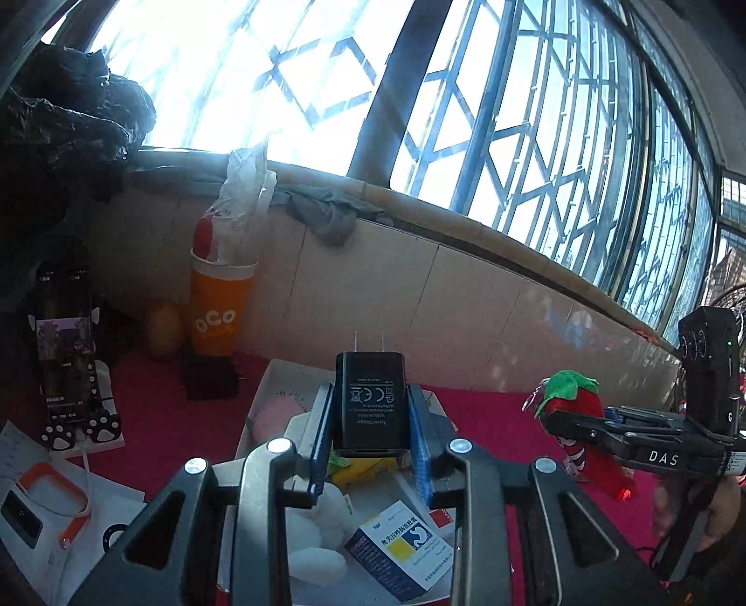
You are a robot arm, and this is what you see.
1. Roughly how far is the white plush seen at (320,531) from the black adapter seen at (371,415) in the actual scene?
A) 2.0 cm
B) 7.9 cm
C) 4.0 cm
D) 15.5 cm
D
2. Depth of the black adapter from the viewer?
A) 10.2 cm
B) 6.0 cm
A
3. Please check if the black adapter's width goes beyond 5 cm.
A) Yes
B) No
B
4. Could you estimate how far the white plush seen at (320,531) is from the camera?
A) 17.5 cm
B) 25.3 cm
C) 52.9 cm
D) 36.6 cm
A
